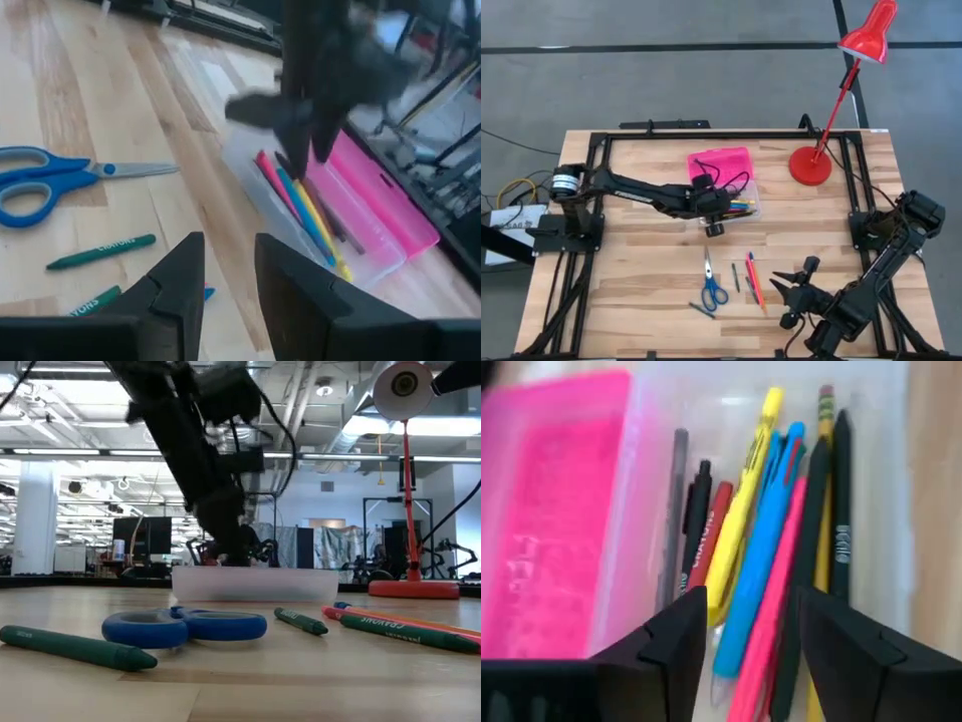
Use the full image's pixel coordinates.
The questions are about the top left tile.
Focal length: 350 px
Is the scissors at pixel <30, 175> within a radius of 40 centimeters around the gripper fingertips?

yes

